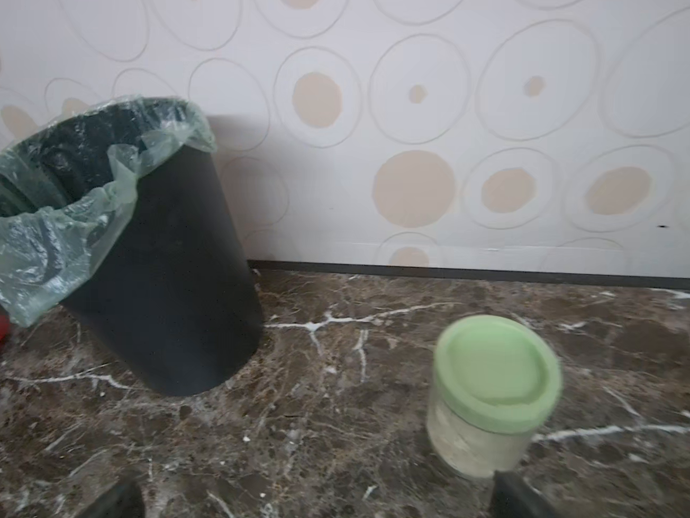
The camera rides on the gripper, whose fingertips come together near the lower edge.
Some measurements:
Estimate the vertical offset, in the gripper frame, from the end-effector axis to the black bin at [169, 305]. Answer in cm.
7.2 cm down

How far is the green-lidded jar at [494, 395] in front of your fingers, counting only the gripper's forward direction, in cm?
12.0 cm

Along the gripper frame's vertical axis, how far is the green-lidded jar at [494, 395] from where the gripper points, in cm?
7.5 cm down

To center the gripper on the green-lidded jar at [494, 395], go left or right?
Right

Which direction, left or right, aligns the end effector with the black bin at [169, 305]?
Left

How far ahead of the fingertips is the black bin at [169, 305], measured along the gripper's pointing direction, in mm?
229 mm

